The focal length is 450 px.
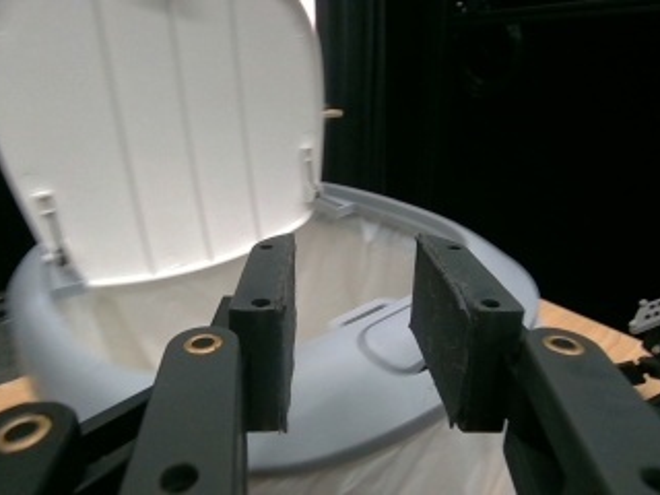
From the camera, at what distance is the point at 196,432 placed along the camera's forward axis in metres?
0.053

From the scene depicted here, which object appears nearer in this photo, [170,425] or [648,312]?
[170,425]

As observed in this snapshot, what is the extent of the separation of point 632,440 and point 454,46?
5.632 ft

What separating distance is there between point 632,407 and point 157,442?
60 millimetres

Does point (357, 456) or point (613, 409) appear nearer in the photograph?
point (613, 409)

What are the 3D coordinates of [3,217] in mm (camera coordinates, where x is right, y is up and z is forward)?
(-1307, 120, 1715)

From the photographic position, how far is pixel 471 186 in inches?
64.98

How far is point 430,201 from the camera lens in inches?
68.01

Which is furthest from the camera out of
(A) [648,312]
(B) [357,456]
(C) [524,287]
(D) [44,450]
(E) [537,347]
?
(A) [648,312]

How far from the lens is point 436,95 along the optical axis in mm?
1588

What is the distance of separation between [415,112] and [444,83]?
0.476 ft

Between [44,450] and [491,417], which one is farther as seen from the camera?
[491,417]

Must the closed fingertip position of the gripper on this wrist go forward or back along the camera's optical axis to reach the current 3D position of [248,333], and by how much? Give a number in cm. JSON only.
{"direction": "back", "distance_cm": 3.6}

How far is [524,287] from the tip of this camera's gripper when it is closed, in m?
0.096

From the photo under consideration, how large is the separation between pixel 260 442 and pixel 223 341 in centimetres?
2.2

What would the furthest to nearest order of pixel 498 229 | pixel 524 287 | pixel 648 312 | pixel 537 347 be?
1. pixel 498 229
2. pixel 648 312
3. pixel 524 287
4. pixel 537 347

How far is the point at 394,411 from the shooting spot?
0.350ft

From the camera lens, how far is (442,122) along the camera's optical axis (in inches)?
64.27

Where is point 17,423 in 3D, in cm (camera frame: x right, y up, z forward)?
(-3.8, -2.2, 5.3)

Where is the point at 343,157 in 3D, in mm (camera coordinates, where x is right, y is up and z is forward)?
(73, 505, 2520)

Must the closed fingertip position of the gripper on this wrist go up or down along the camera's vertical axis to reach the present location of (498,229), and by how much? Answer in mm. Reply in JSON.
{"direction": "up", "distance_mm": 68}

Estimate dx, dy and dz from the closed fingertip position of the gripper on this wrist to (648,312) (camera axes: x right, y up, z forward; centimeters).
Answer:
(26.0, -4.8, 26.9)

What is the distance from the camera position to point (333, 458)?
0.098 metres

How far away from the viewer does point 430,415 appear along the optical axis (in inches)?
4.17

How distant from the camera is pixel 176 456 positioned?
0.162ft

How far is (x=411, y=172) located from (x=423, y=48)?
1.463 ft
